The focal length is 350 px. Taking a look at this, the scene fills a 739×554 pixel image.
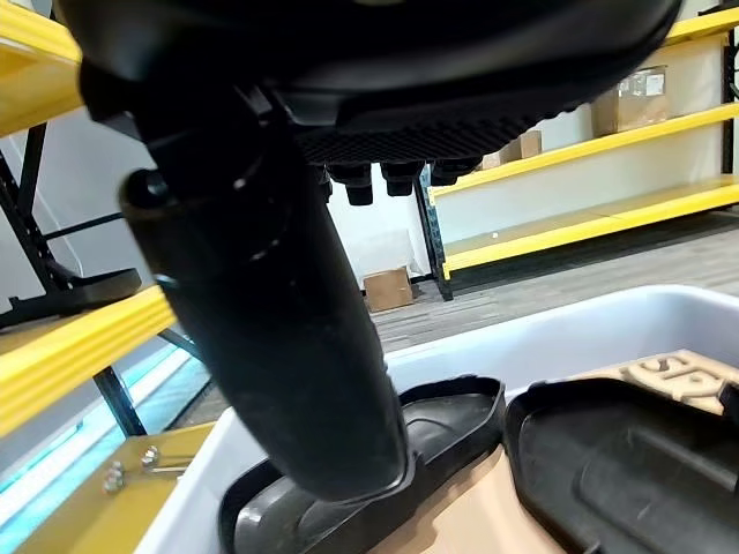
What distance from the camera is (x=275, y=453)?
6.8 centimetres

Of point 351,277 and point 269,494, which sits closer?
point 351,277

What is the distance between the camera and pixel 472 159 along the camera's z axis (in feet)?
0.288

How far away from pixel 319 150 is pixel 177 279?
32mm

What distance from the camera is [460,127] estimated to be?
0.057m

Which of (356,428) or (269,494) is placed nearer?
(356,428)

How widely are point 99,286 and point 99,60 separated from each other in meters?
0.653

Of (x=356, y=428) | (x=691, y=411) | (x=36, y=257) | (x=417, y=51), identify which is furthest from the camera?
(x=36, y=257)

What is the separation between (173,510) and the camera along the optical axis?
10.22 inches

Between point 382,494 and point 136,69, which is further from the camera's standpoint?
point 382,494

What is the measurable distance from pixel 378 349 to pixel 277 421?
22 millimetres

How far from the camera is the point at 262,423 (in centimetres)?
6.3

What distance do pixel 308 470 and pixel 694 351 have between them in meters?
0.403

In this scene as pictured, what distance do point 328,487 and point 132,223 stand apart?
0.200 ft

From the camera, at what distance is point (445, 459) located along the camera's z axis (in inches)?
10.46

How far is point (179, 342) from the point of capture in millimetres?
679

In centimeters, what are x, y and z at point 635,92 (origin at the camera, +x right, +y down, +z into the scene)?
(119.8, -86.0, 155.1)

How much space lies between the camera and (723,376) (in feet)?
0.934

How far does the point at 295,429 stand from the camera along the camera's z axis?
6.4cm

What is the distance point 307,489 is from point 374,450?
0.063 feet

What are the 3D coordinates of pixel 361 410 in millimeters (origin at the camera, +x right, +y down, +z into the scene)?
(-1, 23, 63)

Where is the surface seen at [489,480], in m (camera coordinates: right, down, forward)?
(0.094, 0.150, 0.268)

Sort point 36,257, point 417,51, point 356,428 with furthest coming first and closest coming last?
point 36,257
point 356,428
point 417,51
